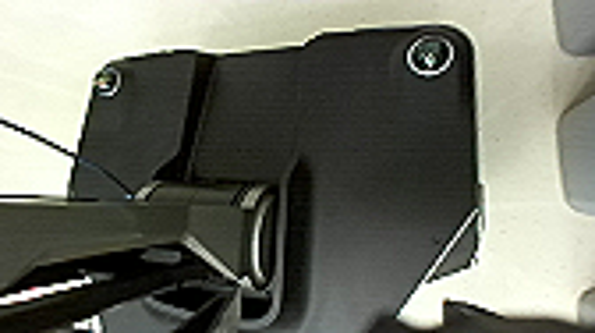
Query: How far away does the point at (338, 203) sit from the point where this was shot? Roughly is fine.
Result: 0.41 m.
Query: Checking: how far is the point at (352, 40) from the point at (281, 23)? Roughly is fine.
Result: 0.41 m.
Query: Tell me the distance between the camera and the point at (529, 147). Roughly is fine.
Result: 0.60 m.
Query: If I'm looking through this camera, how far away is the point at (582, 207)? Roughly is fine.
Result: 0.54 m.
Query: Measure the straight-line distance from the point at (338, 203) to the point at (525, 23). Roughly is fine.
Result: 0.57 m.
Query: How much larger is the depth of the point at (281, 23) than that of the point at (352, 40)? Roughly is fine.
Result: 0.35 m.
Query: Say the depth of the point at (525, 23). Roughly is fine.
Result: 0.63 m.
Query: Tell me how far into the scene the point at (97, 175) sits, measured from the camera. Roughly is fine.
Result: 0.55 m.
